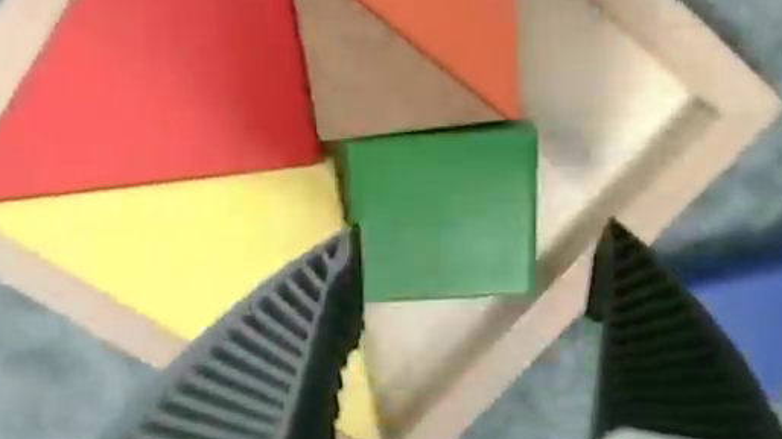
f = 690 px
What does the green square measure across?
About 33 mm.
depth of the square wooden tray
That's 123 mm.
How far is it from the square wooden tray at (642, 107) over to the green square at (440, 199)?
39 mm
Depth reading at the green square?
It's 121 mm away.
